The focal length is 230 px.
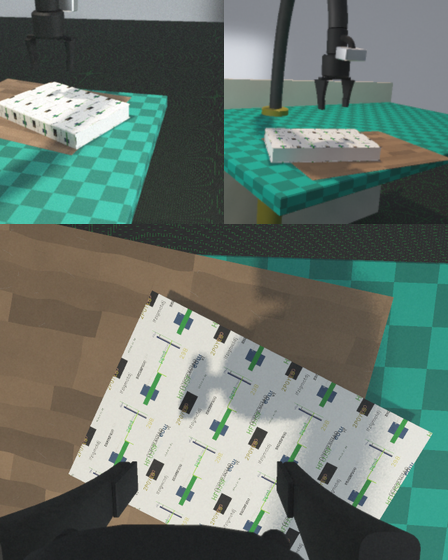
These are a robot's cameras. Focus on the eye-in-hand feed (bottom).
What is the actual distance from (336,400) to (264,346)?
0.071m

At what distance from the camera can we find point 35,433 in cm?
21.0

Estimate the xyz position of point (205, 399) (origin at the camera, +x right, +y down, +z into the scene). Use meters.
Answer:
(-0.014, 0.006, 0.172)

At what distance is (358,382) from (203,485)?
0.497ft

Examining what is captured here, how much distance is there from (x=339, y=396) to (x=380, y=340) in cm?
6.9

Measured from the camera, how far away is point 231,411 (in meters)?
0.172

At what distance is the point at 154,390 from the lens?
17.3 cm

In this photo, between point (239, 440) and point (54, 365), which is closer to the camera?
point (239, 440)

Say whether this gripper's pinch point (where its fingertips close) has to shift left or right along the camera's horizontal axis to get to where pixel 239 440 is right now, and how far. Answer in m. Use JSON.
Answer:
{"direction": "right", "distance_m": 0.019}

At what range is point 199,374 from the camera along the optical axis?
170 millimetres

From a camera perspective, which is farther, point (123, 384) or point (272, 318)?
point (272, 318)

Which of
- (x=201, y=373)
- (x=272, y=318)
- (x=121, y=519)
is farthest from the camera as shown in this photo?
(x=121, y=519)

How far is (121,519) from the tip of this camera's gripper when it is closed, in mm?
158

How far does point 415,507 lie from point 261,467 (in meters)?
0.149

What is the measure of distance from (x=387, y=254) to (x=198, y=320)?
0.929 m

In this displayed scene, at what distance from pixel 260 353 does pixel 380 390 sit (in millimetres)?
111

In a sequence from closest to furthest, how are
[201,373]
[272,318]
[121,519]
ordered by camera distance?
1. [201,373]
2. [272,318]
3. [121,519]

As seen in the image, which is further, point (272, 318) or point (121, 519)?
point (121, 519)

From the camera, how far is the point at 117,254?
194mm

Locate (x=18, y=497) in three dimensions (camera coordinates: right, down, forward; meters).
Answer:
(-0.191, 0.098, 0.216)

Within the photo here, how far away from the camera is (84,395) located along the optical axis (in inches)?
8.10

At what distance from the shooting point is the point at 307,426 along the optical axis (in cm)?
17.0

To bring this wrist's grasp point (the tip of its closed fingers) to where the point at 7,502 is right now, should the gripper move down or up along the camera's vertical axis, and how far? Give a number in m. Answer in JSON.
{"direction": "down", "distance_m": 0.065}

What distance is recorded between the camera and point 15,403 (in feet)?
0.685

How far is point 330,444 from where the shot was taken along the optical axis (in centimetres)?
17.1

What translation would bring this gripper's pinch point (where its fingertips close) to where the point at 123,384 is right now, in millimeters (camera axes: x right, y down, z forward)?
(-67, -45, 66)

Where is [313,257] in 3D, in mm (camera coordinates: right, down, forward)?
(305, -457, 788)
